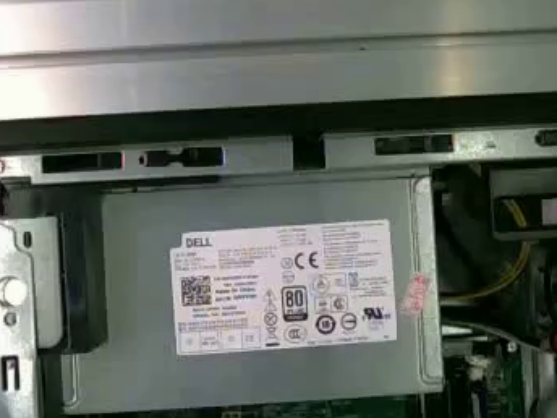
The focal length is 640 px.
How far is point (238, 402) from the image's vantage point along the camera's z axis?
0.731 feet

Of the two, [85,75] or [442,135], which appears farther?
[85,75]

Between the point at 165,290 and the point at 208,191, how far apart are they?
3.7cm

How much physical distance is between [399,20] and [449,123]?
0.191m

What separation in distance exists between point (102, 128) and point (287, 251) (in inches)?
2.97

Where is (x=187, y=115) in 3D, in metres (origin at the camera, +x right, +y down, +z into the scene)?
(-0.031, -0.031, 0.212)

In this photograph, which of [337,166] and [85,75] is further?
[85,75]

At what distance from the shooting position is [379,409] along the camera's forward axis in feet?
1.211

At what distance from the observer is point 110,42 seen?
0.376m

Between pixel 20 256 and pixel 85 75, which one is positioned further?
pixel 85 75

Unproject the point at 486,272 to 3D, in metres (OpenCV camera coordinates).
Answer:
(0.122, 0.038, 0.386)

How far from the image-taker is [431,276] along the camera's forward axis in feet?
0.752

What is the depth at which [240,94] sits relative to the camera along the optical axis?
381mm

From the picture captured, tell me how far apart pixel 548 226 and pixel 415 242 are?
0.052 meters

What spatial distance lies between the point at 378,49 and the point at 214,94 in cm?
10.2

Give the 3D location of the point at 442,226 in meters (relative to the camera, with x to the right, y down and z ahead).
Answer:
(0.097, 0.010, 0.388)

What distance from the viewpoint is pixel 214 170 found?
0.215 m

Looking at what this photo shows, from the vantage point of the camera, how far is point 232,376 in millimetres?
223

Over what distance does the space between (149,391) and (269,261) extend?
61 millimetres

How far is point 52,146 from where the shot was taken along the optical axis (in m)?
0.208

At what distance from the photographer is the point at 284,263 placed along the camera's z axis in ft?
0.739
